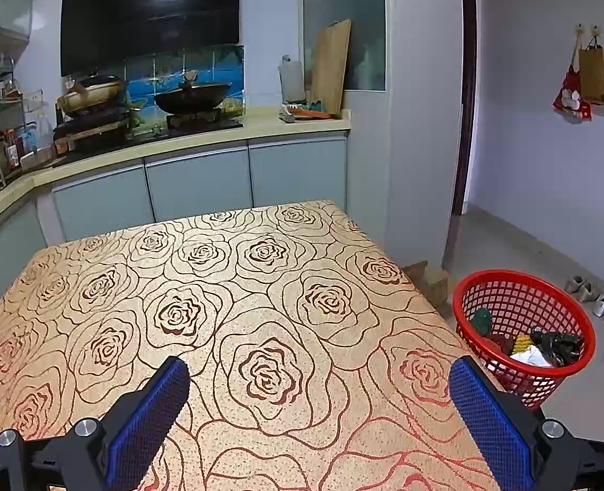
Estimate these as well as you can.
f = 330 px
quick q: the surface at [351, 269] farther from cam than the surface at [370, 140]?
no
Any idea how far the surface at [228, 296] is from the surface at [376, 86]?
884 mm
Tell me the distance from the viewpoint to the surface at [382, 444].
202 mm
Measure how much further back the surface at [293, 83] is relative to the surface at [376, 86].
509 mm
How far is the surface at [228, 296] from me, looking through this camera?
379 mm
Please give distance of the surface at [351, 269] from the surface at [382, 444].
248 mm
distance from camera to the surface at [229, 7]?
1178 mm
